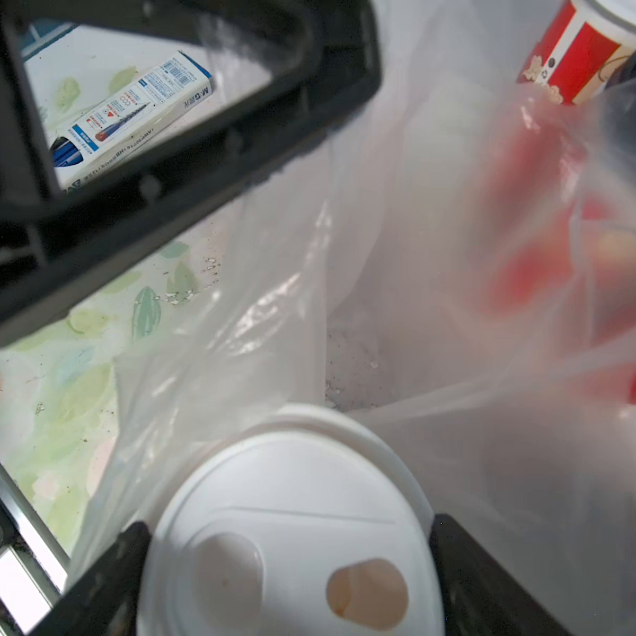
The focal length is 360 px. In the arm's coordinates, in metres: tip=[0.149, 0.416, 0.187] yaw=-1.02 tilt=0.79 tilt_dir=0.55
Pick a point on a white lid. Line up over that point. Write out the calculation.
White lid: pixel (289, 511)
Where the gripper would land: (283, 533)
Gap right in the picture ≈ 0.001 m
Gap up in the picture ≈ 0.008 m
Picture right, in the arm's axes = (cos(yaw), sin(yaw)) = (cos(-1.02), sin(-1.02)) = (0.523, -0.852)
Picture up, in the arm's axes = (-sin(yaw), cos(yaw)) = (0.852, 0.523)
Move = gap right * picture right + gap up * picture up = 0.001 * (0.523, -0.852) + 0.008 * (0.852, 0.523) = (0.007, 0.003) m
New position = tip + move = (0.149, 0.416) + (0.007, 0.003) = (0.156, 0.419) m
Length of the move = sqrt(0.007^2 + 0.003^2) = 0.008 m
Lined up already (within 0.02 m)? 0.008 < 0.02, so yes
